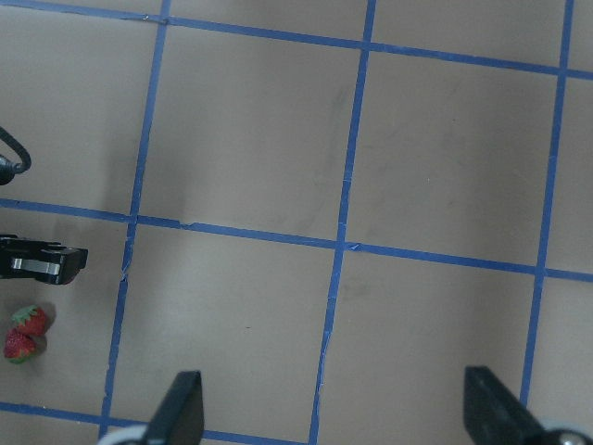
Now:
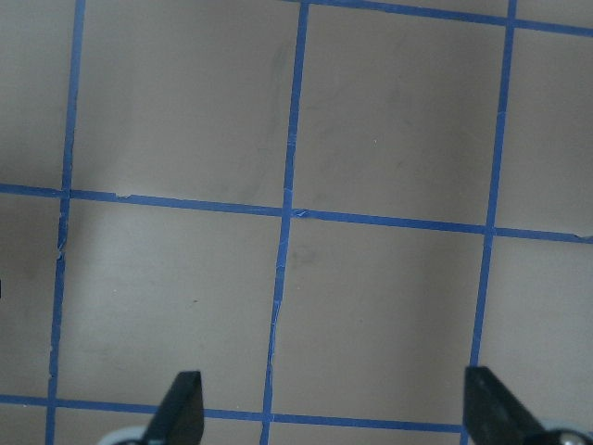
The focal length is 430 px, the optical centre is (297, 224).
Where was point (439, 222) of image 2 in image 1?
[490, 261]
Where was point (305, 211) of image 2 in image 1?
[358, 245]
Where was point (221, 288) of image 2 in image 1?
[274, 317]
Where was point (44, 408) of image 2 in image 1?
[97, 426]
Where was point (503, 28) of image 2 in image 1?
[555, 77]
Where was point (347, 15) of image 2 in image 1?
[405, 61]
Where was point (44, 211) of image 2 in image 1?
[112, 235]
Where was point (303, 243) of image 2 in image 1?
[355, 276]
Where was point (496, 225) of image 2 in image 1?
[547, 266]
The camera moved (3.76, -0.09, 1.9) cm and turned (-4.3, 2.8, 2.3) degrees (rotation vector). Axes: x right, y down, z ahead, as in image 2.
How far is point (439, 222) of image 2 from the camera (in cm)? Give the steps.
In image 1: (490, 261)
Lens distortion: small
Corrected for the turn = (490, 261) rotated by (4.3, -2.8, -2.3) degrees = (465, 221)
Disparity in x = 465 − 439 = 26 px
Pixels from centre = 465 − 297 = 168 px
Depth = (focal length × move right − pixels from centre × move ahead) ÷ disparity = (430 × 3.76 − 168 × 1.9) ÷ 26 = (1616.8 − 319.2) ÷ 26 = 1297.6 ÷ 26 = 49.9 cm
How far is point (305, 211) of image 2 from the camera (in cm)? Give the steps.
In image 1: (358, 245)
Lens distortion: small
Corrected for the turn = (358, 245) rotated by (4.3, -2.8, -2.3) degrees = (337, 211)
Disparity in x = 337 − 305 = 32 px
Pixels from centre = 337 − 297 = 40 px
Depth = (focal length × move right − pixels from centre × move ahead) ÷ disparity = (430 × 3.76 − 40 × 1.9) ÷ 32 = (1616.8 − 76) ÷ 32 = 1540.8 ÷ 32 = 48.1 cm
